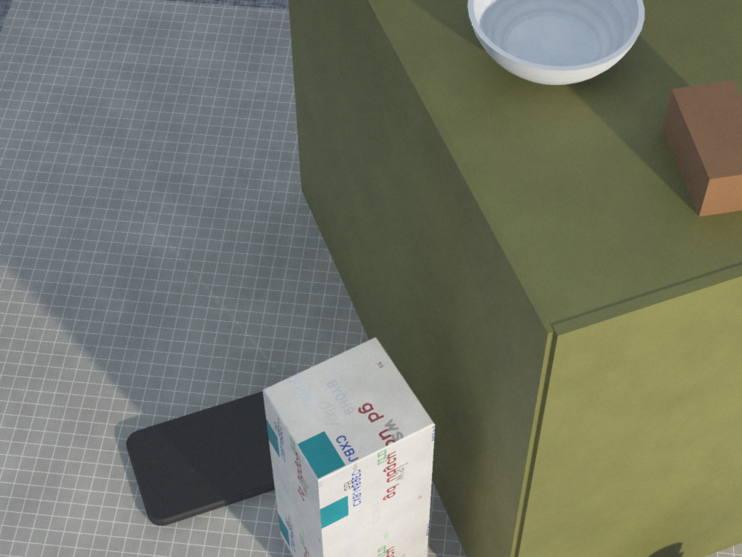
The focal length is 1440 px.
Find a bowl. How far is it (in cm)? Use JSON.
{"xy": [556, 35], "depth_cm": 77.6}
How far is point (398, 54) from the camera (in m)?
0.774
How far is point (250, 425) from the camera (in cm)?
102.7
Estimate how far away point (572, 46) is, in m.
0.772
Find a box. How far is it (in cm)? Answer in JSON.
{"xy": [351, 458], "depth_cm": 80.5}
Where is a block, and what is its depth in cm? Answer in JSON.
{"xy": [708, 143], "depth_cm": 69.8}
